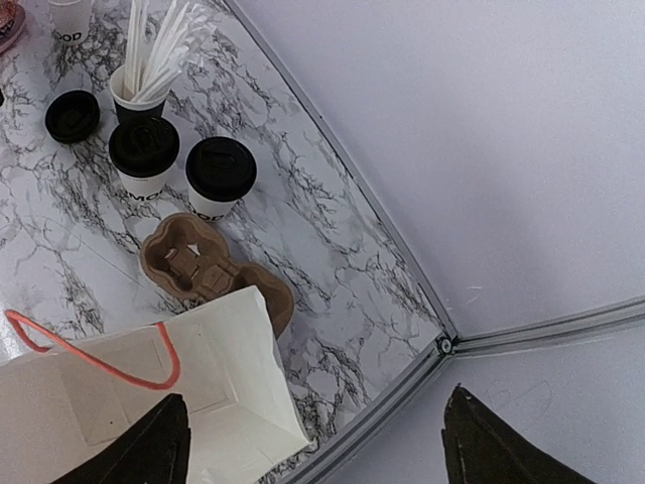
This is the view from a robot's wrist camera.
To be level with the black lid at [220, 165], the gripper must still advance 33.7cm.
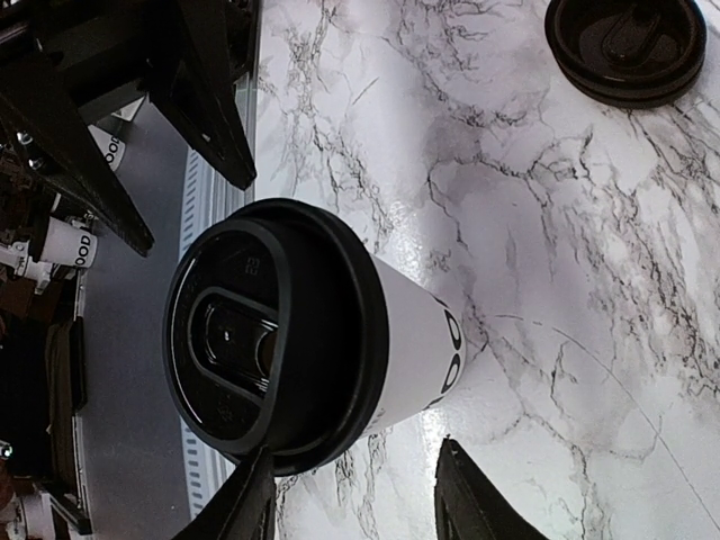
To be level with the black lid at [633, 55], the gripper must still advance 11.6cm.
